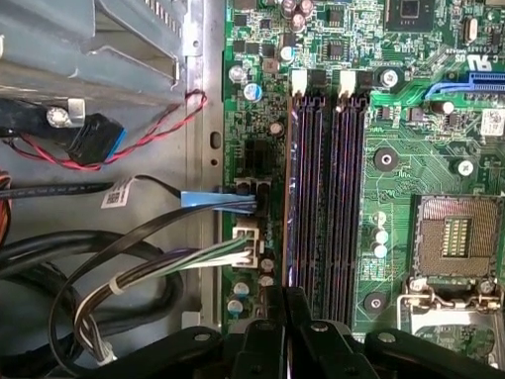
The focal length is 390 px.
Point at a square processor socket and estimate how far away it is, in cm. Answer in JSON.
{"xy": [456, 238], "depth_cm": 19.7}
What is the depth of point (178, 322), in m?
0.217
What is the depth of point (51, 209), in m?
0.212
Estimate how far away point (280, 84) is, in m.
0.188
